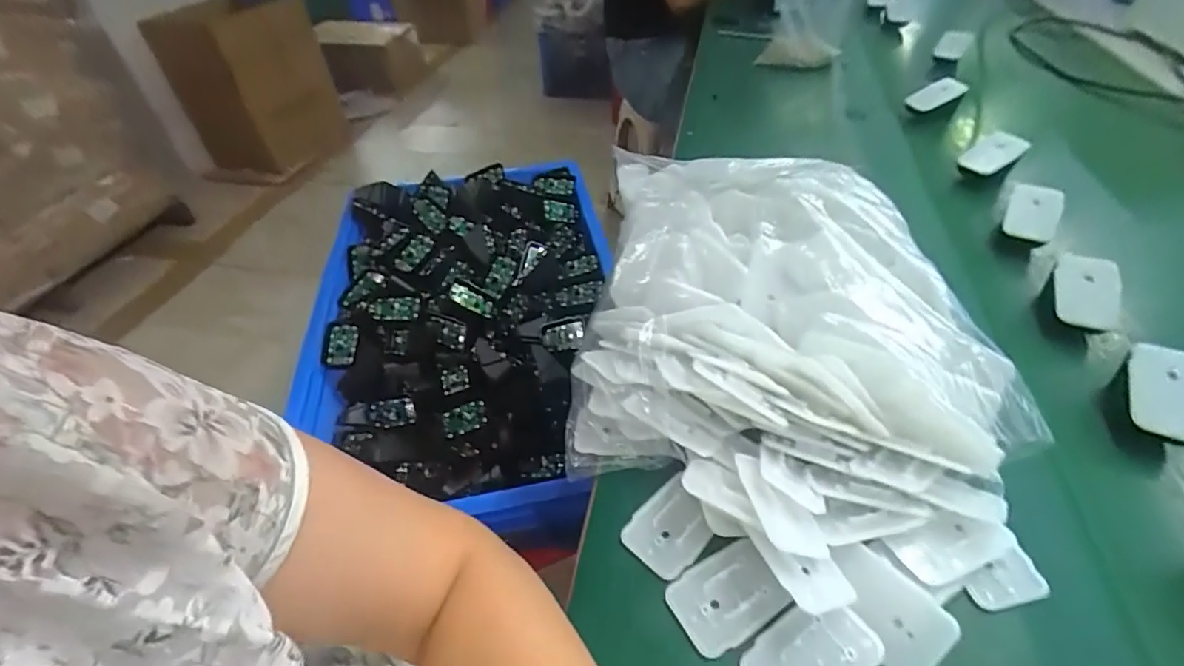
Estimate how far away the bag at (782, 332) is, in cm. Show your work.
Edge pixels: (588, 332), (1050, 432)
Physical size ≈ 36.3 cm
Size in the image = √((1050 - 588)² + (432 - 332)²) = 473 px
Focal length ≈ 530 px
Depth = focal length · physical size / size in the image = 530 · 36.3 / 473 = 40.7 cm
